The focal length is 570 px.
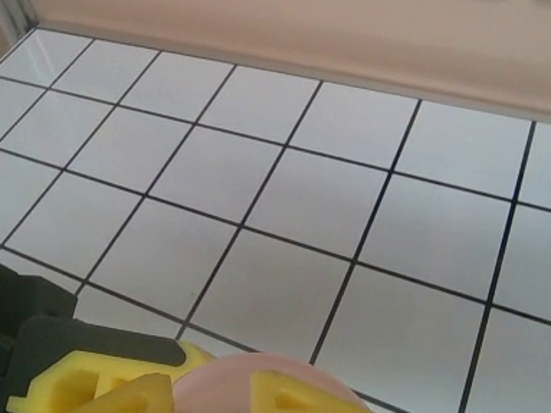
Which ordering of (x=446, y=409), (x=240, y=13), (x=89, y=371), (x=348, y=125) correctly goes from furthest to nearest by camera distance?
1. (x=240, y=13)
2. (x=348, y=125)
3. (x=446, y=409)
4. (x=89, y=371)

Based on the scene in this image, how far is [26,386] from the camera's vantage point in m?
0.119

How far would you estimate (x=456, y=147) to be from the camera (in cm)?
52.9

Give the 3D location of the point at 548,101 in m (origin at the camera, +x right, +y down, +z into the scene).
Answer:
(0.250, -0.097, 0.556)

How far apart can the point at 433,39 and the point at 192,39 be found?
27.7 cm

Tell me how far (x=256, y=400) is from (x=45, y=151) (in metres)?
0.551

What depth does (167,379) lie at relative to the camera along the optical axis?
87 millimetres

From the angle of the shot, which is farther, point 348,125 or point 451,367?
point 348,125

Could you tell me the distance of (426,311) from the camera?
0.433 metres

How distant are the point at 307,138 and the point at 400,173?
0.094m

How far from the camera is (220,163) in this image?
54.0 cm

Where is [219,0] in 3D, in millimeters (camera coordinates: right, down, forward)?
(-62, -227, 620)

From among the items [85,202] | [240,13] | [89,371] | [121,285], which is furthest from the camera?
[240,13]

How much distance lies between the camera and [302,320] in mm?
434

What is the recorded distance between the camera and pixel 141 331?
436 millimetres

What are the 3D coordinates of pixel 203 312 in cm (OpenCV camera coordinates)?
(-5.7, 8.3, 44.3)

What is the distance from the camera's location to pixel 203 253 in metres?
0.478

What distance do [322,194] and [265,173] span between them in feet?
0.191

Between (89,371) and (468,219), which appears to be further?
(468,219)

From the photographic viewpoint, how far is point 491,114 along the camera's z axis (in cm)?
55.1

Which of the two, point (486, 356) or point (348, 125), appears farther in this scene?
point (348, 125)

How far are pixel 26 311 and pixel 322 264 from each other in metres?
0.327

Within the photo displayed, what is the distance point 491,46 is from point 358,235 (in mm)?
220
